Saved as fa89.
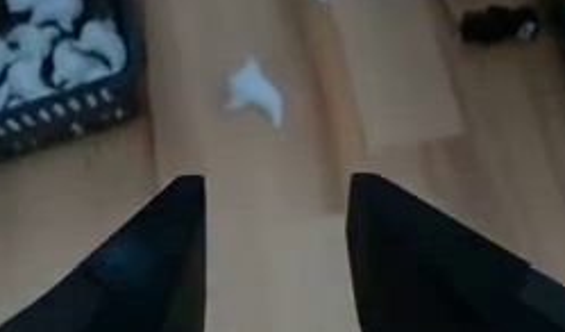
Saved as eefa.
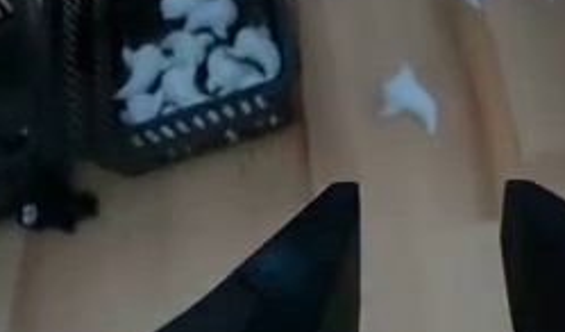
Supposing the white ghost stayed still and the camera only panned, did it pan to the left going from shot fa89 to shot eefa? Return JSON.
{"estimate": "yes"}
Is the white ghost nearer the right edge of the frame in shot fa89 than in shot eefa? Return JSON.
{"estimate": "no"}
